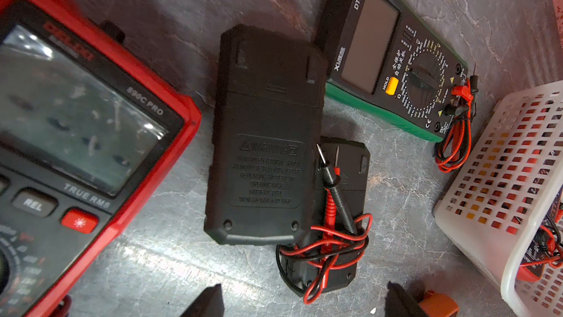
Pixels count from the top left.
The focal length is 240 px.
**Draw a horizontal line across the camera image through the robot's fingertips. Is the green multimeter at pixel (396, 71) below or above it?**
Above

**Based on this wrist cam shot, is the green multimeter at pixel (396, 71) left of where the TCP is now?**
No

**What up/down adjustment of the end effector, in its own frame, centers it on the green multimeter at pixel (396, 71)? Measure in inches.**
Up 2.4 inches

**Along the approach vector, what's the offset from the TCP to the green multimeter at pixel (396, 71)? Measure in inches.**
5.7 inches

